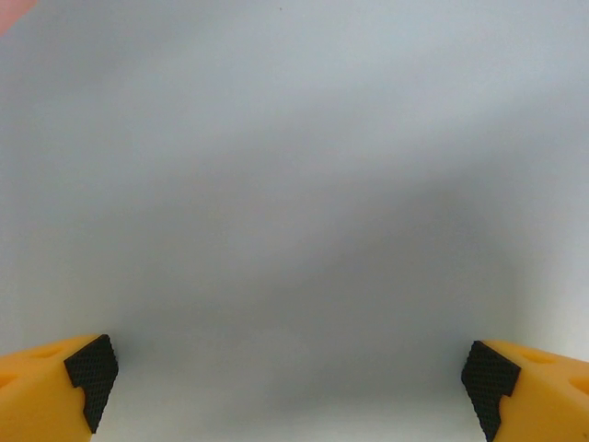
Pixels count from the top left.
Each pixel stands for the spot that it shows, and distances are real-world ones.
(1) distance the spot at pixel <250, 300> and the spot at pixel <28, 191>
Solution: 6.3 centimeters
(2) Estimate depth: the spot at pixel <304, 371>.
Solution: 9.4 centimeters
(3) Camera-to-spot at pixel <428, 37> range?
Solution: 8.5 centimeters
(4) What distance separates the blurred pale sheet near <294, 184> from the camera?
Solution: 8.9 centimeters
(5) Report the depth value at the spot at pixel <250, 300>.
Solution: 9.3 centimeters
